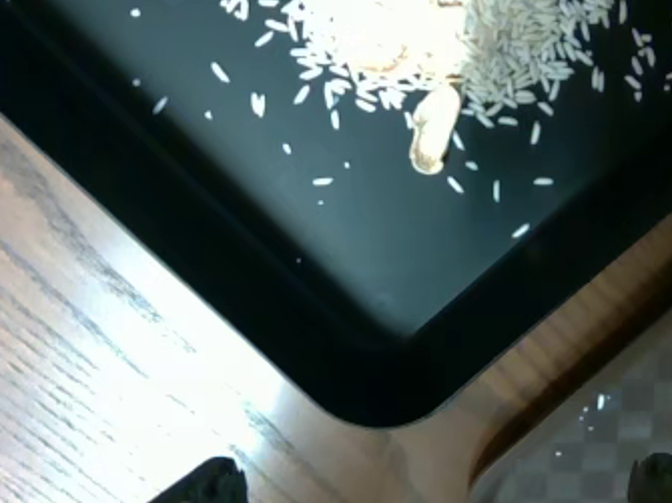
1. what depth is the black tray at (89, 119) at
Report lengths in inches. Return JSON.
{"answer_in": 8}
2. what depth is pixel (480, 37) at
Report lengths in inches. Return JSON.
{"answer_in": 8}
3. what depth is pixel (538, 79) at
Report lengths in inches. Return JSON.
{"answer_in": 8}
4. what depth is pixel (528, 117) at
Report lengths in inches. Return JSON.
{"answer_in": 8}
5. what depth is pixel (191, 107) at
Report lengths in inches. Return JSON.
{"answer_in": 8}
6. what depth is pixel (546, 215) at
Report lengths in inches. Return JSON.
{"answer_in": 8}
